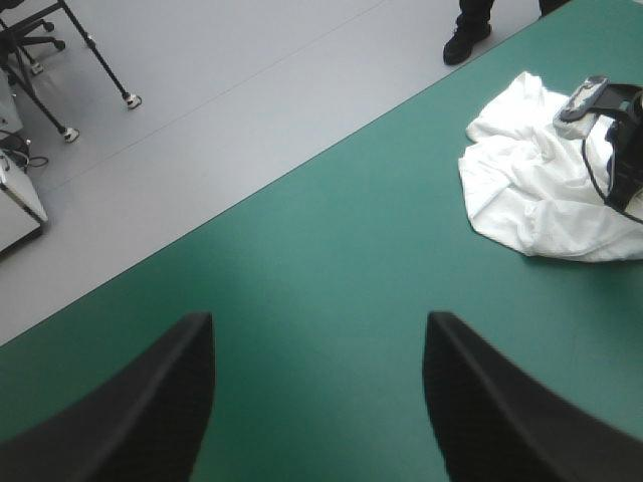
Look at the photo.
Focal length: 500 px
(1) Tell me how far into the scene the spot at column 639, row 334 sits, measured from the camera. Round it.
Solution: 49 centimeters
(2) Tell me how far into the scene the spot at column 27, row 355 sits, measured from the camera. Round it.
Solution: 69 centimeters
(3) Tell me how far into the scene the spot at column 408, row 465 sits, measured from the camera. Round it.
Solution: 47 centimeters
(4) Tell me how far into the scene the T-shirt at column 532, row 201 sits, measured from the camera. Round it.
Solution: 61 centimeters
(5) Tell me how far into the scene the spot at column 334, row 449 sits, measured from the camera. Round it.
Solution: 50 centimeters
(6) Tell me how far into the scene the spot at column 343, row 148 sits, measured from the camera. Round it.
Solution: 78 centimeters
